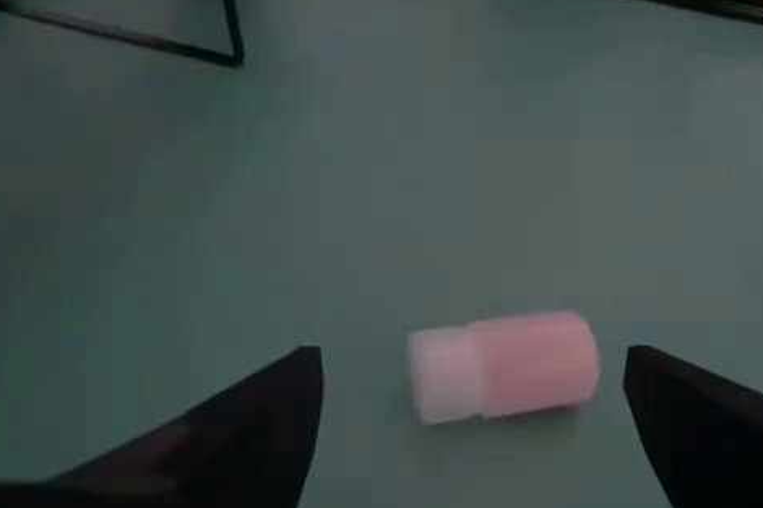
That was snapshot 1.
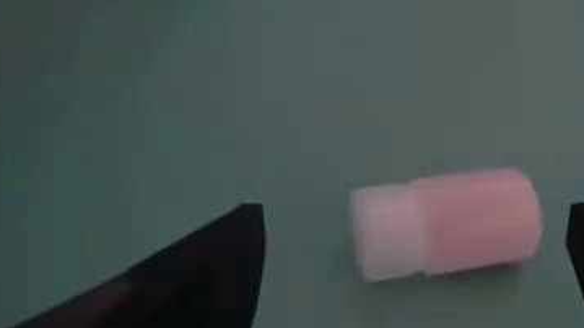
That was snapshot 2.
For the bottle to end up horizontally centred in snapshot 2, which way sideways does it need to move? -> left
